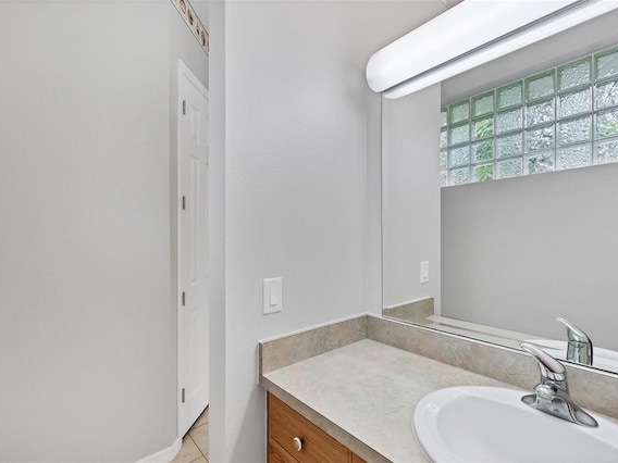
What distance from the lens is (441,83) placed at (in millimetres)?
1164

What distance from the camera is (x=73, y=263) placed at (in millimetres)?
1535

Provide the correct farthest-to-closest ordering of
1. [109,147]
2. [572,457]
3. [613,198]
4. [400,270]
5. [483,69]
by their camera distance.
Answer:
[109,147]
[400,270]
[483,69]
[613,198]
[572,457]

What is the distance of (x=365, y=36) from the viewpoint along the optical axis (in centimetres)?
132

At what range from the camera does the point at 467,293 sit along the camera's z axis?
1.10m

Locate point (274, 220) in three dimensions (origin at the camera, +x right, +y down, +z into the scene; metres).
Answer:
(-0.11, -0.04, 1.05)

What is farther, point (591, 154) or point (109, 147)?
point (109, 147)

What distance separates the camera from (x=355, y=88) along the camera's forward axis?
1.30 m

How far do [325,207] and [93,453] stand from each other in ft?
5.42

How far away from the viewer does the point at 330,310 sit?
3.97ft

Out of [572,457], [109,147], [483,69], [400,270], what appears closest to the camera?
[572,457]

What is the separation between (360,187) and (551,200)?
0.64 meters

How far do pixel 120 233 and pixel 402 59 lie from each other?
1.50m

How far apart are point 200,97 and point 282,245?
1641mm

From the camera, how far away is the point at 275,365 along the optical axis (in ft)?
3.37

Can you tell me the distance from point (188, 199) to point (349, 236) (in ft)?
4.02

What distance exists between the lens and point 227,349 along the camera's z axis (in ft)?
3.11

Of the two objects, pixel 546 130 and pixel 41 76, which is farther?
pixel 41 76

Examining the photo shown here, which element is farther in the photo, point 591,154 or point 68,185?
point 68,185

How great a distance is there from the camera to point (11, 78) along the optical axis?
141cm

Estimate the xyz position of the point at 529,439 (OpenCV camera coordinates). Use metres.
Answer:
(0.50, 0.48, 0.73)

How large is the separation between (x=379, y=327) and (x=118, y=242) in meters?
1.32

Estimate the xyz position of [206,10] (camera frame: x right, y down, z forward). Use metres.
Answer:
(-0.65, -1.41, 2.09)
